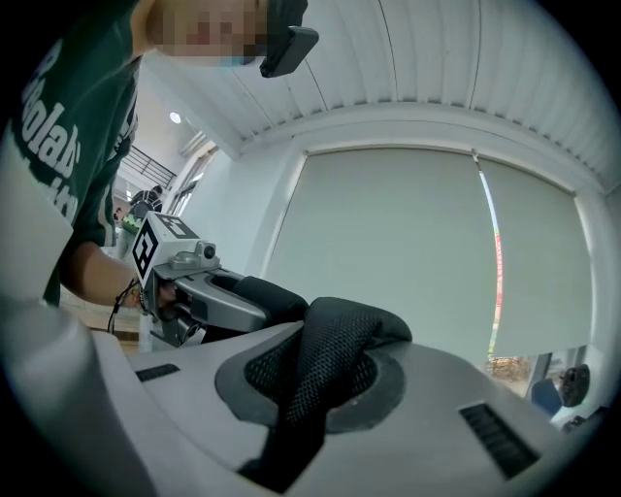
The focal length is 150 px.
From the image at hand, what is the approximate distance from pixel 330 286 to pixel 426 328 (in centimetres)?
71.5

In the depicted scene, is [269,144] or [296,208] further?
[269,144]

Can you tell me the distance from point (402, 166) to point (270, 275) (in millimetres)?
1589

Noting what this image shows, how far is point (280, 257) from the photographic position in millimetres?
1310

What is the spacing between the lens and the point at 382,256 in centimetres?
98.0

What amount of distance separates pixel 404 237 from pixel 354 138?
1169 mm

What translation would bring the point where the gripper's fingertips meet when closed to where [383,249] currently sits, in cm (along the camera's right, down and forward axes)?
(51.9, -4.4, 88.5)

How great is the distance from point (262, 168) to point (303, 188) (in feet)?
2.002

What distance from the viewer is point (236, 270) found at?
1180mm

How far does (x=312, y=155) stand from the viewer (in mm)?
1626

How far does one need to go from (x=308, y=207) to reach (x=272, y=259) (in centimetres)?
60.6

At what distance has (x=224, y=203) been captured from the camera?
1.670 meters

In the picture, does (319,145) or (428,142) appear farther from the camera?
(319,145)

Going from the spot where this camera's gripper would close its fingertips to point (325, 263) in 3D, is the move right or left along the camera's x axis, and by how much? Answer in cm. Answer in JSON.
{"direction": "right", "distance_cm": 10.9}

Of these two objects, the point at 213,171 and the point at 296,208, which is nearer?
the point at 296,208

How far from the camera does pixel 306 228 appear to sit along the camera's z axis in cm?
130.6

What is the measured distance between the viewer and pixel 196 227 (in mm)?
1830

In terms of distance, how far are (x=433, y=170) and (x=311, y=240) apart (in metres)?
1.285

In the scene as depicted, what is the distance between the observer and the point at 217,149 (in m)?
4.246

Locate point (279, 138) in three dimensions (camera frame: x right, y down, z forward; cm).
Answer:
(-43.1, -146.5, 164.8)

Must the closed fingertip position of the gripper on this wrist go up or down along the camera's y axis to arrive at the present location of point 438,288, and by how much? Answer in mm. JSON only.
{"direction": "down", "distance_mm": 209}

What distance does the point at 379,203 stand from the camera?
1.112m

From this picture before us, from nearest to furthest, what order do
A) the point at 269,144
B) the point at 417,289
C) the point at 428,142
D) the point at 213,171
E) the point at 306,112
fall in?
1. the point at 417,289
2. the point at 428,142
3. the point at 306,112
4. the point at 269,144
5. the point at 213,171

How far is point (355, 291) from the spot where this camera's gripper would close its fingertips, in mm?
956

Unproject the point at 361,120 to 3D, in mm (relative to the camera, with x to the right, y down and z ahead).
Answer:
(514, -1344, 1205)

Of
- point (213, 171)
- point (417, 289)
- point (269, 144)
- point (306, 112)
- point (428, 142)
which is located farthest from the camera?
point (213, 171)

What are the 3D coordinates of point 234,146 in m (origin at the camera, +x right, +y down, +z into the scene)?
(-1.235, -1.625, 1.874)
